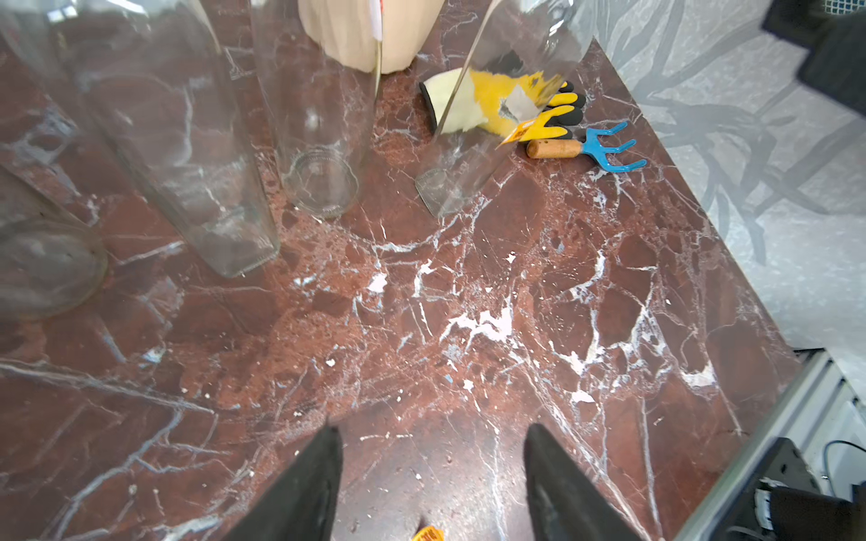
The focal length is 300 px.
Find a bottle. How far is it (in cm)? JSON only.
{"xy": [131, 61], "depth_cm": 9.9}
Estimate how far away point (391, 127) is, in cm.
35.6
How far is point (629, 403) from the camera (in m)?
0.34
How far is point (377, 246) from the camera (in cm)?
30.4
